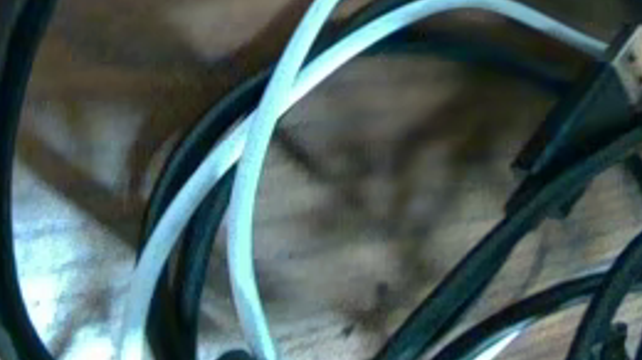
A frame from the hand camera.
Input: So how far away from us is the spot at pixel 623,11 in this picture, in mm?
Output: ~158 millimeters
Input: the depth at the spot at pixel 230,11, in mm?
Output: ~127 millimeters
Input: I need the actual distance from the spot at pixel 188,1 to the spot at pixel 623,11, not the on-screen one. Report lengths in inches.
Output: ~3.5 inches
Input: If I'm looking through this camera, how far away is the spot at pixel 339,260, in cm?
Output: ~14.9 centimeters
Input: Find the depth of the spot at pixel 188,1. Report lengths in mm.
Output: ~124 millimeters
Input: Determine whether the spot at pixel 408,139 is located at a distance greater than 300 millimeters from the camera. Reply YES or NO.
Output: NO
